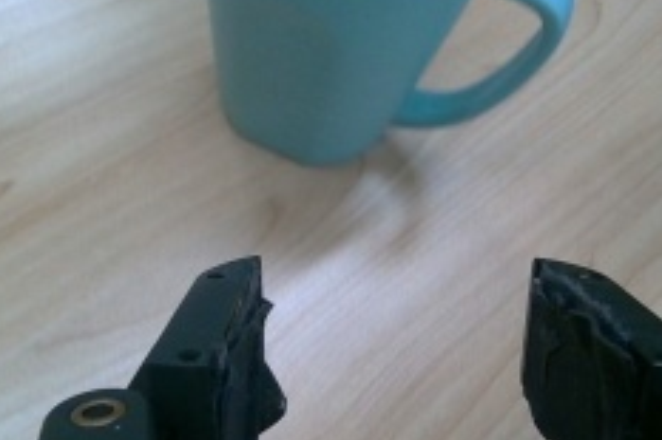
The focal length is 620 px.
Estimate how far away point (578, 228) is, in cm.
25.9
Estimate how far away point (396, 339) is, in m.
0.224
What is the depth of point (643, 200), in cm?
27.3
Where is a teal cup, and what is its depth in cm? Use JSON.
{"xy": [333, 24], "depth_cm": 17.6}
